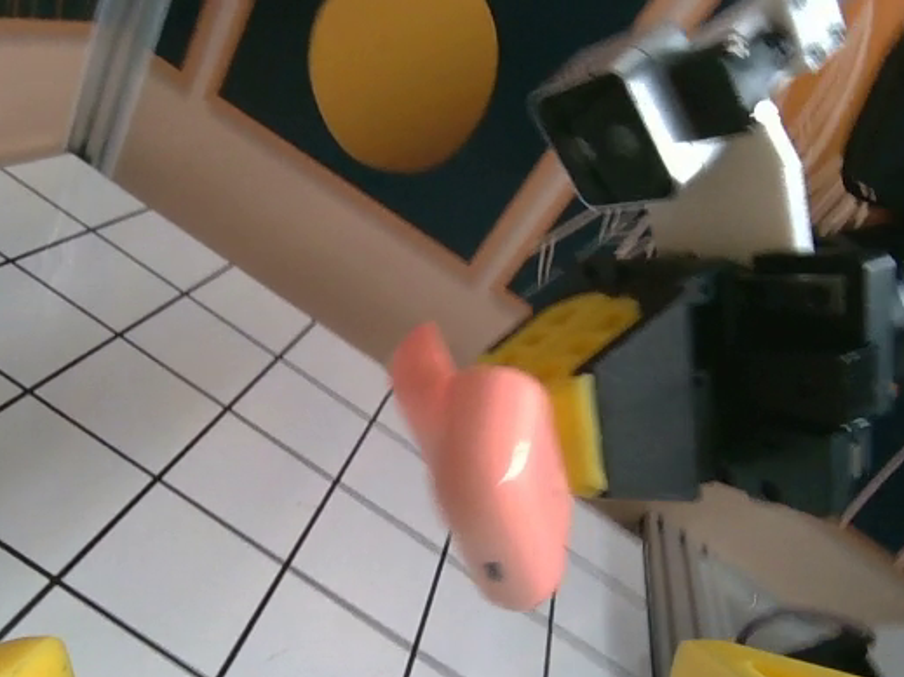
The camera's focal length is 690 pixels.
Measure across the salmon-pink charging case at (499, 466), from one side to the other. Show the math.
Physical span ≈ 5.2 cm
Opposite edges: (461, 371), (551, 596)
Span in pixels = sqrt((551 - 461)^2 + (596 - 371)^2) = 242 px
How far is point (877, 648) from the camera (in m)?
0.414
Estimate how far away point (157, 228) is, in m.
0.662
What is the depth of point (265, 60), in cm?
66.2
